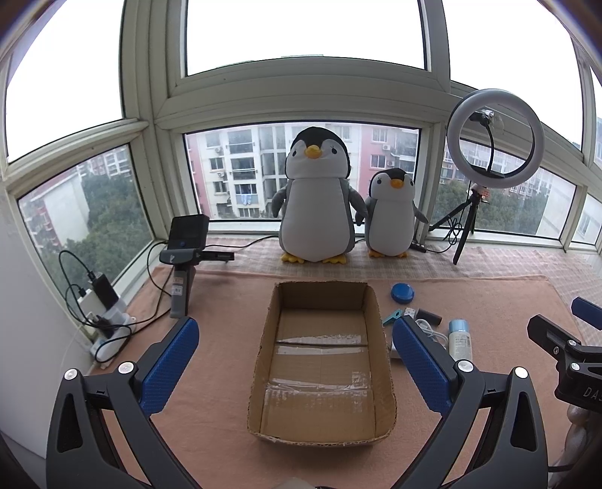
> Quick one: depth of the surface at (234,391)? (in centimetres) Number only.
25.4
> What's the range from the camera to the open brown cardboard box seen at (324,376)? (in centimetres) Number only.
27.3
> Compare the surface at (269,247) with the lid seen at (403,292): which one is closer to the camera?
lid seen at (403,292)
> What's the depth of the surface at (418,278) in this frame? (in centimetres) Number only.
43.5
